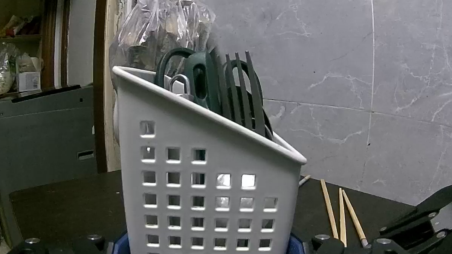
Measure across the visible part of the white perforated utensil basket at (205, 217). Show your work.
Physical size ≈ 6.7 cm
Edges: (123, 188), (299, 183)
Apparent size = √((299 - 123)² + (188 - 183)²) = 176 px
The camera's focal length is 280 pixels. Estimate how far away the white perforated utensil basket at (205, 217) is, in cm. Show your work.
Distance from the camera = focal length · physical size / apparent size = 280 · 6.7 / 176 = 10.7 cm
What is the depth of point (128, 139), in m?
0.098
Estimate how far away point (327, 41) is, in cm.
44.8
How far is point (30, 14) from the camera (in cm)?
141.3
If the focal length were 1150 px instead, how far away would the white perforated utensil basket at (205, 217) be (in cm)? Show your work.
Distance from the camera = focal length · physical size / apparent size = 1150 · 6.7 / 176 = 43.8 cm
